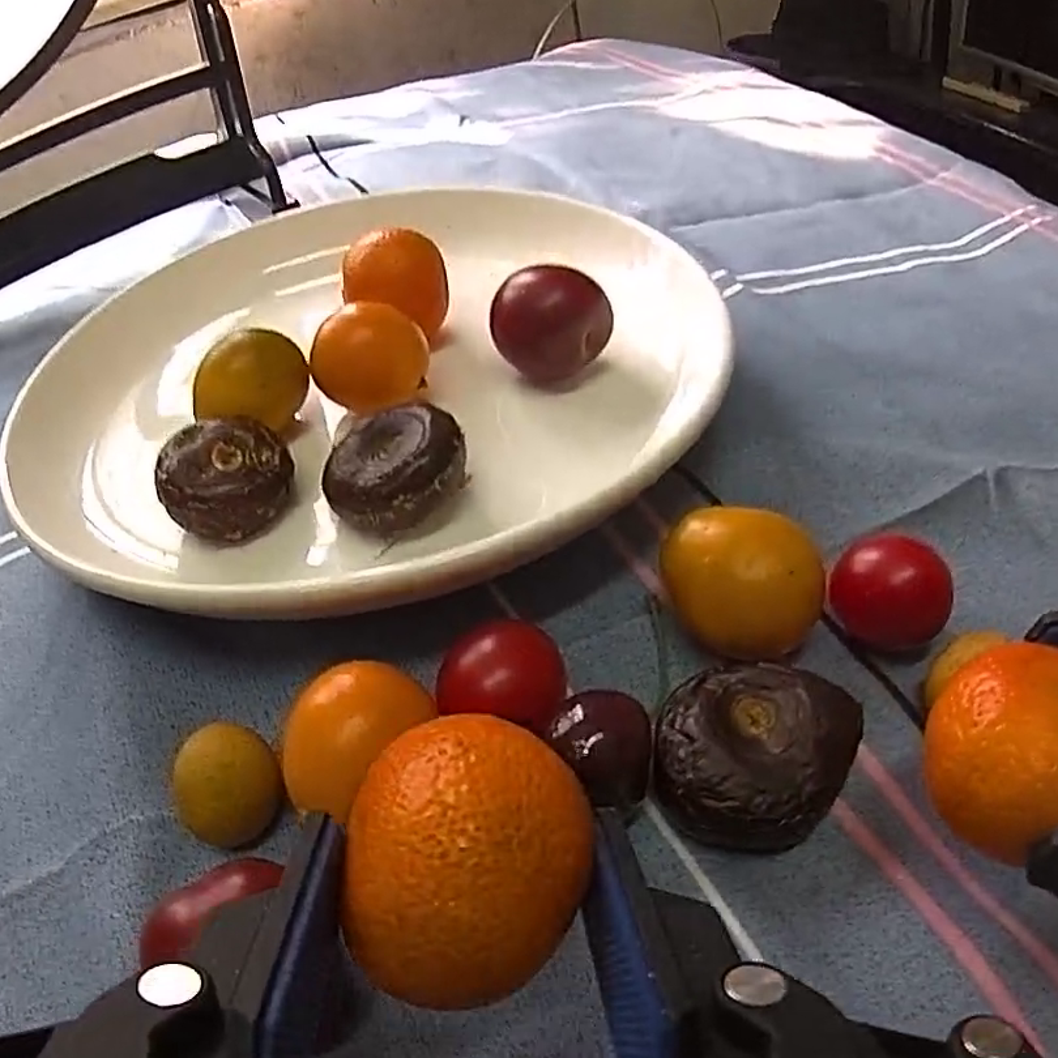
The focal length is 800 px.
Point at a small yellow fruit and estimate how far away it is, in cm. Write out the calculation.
Location: (226, 777)
Edge pixels: (183, 742), (268, 827)
Span in the image = √((268 - 183)² + (827 - 742)²) = 120 px
Actual span ≈ 2.7 cm
Distance from the camera = focal length × actual span / span in the image = 800 × 2.7 / 120 = 18.0 cm
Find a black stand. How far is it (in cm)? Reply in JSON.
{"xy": [205, 175], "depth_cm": 40.1}
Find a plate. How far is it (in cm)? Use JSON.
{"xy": [553, 459], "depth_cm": 24.0}
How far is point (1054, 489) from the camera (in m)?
0.208
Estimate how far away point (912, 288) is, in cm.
30.2
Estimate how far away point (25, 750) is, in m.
0.198
